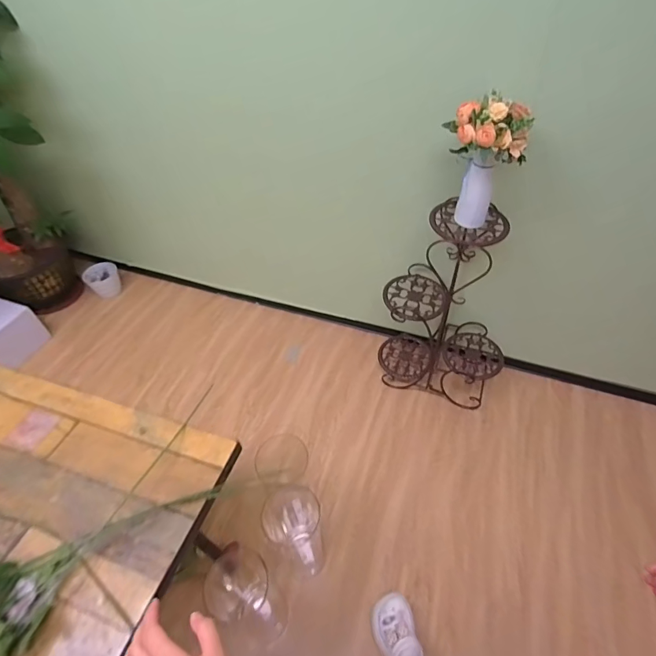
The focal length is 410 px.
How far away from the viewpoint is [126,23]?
1.48 m

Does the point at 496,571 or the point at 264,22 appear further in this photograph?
the point at 264,22

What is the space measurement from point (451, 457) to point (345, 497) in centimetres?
40.2

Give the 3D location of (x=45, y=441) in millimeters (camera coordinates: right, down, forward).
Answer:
(-552, 221, 860)

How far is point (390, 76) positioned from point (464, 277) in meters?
0.72

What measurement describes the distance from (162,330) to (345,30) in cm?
142.0

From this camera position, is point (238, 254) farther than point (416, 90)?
Yes

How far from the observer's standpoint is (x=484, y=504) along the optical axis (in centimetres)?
134.4

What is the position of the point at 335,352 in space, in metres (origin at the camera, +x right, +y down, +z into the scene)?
(0.036, 0.102, 1.805)

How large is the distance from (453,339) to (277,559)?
3.265 ft

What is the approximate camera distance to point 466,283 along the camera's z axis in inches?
54.22

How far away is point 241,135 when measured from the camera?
5.546 feet

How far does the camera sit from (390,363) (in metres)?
1.68

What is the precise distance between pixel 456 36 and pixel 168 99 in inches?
44.27

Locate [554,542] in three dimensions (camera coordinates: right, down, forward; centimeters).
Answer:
(69.8, 65.9, 124.8)

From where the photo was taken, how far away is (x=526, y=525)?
4.217 ft

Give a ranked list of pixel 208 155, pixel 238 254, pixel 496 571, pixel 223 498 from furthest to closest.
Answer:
1. pixel 238 254
2. pixel 208 155
3. pixel 223 498
4. pixel 496 571

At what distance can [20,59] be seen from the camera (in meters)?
1.52

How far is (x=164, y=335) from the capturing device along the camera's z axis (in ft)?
6.36

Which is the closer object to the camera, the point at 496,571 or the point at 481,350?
the point at 496,571

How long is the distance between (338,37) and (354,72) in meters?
0.11

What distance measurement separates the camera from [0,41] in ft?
4.78

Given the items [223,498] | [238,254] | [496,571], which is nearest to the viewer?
[496,571]
